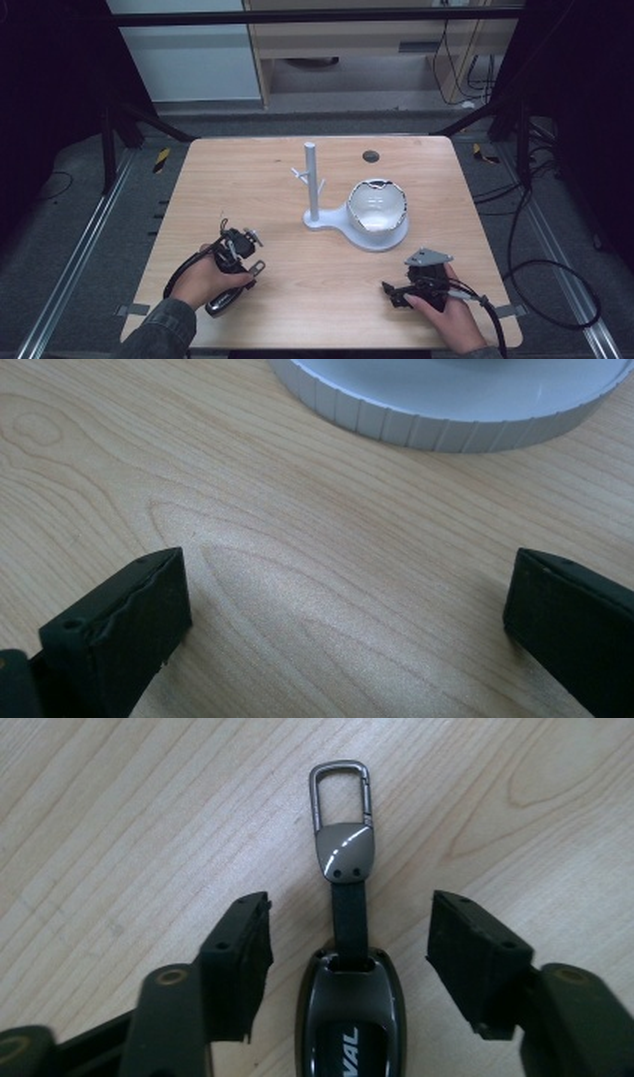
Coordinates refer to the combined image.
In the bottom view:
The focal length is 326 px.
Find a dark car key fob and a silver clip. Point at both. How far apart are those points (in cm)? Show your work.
Dark car key fob: pixel (351, 1017), depth: about 11.6 cm
Silver clip: pixel (341, 795), depth: about 12.0 cm
Gap across the image: about 8.1 cm
Depth gap = 12.0 - 11.6 = 0.4 cm
Straight-line distance = sqrt(gap across the image^2 + depth gap^2) = sqrt(8.1^2 + 0.4^2) = 8.1 cm
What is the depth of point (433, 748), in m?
0.12
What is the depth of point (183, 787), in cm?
12.2
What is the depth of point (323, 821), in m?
0.12
